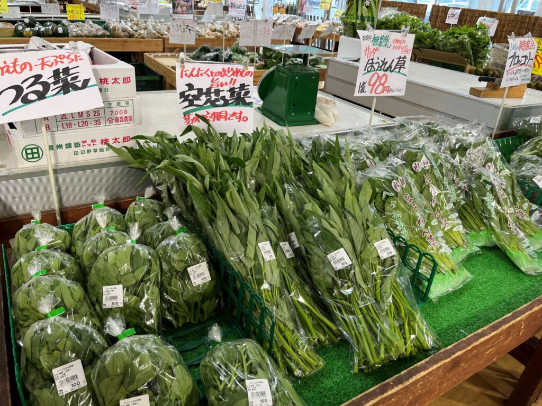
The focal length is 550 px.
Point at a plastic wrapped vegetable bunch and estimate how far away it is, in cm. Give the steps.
Location: (186, 278)
Edges: (174, 218), (194, 322)
Apparent span = sqrt((194 - 174)^2 + (322 - 218)^2) = 106 px
Real span ≈ 23.4 cm
Depth = focal length * real span / apparent span = 550 * 23.4 / 106 = 121.4 cm
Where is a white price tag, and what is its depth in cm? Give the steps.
Location: (69, 377)
Edges: (56, 388), (82, 366)
Apparent span = sqrt((82 - 56)^2 + (388 - 366)^2) = 34 px
Real span ≈ 6.1 cm
Depth = focal length * real span / apparent span = 550 * 6.1 / 34 = 98.7 cm
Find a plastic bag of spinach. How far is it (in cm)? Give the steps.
Location: (128, 284)
Edges: (130, 226), (137, 330)
Apparent span = sqrt((137 - 130)^2 + (330 - 226)^2) = 104 px
Real span ≈ 21.5 cm
Depth = focal length * real span / apparent span = 550 * 21.5 / 104 = 113.7 cm
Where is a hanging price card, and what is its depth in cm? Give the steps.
Location: (216, 96)
Edges: (177, 83), (252, 108)
Apparent span = sqrt((252 - 177)^2 + (108 - 83)^2) = 79 px
Real span ≈ 21.3 cm
Depth = focal length * real span / apparent span = 550 * 21.3 / 79 = 148.3 cm
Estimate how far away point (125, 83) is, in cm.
145.7
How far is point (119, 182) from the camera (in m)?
1.53
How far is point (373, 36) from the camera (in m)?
1.65
